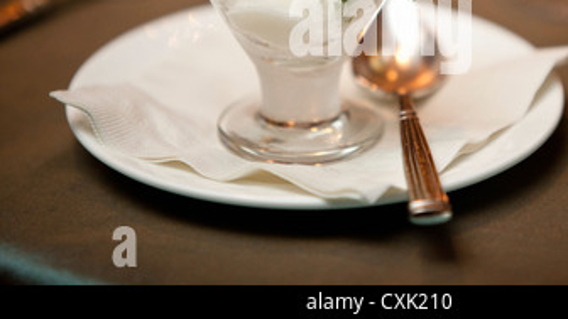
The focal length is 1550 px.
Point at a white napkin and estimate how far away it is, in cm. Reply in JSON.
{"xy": [371, 174], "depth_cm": 46.2}
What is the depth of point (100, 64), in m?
0.517
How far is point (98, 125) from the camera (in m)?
0.467
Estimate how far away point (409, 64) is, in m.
0.526
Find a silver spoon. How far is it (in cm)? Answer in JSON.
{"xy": [406, 80], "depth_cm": 52.1}
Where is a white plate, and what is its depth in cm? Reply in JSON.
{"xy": [283, 193], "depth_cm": 44.2}
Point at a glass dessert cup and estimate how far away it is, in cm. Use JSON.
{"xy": [294, 27], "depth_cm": 46.2}
